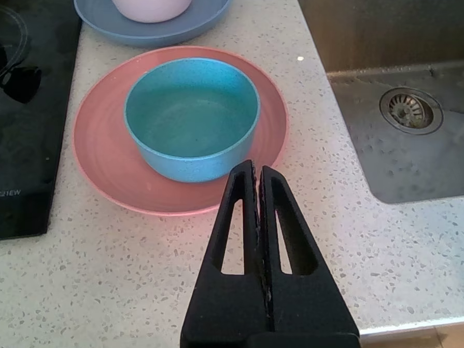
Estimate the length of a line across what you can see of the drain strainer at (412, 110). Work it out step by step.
Physical size ≈ 11.0 cm
Opposite edges: (381, 98), (440, 122)
Apparent size = √((440 - 381)² + (122 - 98)²) = 64 px
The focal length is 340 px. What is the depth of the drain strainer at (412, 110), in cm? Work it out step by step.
Depth = focal length × physical size / apparent size = 340 × 11.0 / 64 = 58.4 cm
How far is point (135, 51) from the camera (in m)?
0.386
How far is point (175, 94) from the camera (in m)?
0.314
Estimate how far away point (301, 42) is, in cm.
38.8
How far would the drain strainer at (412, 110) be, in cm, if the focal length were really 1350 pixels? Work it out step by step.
Depth = focal length × physical size / apparent size = 1350 × 11.0 / 64 = 232.0 cm
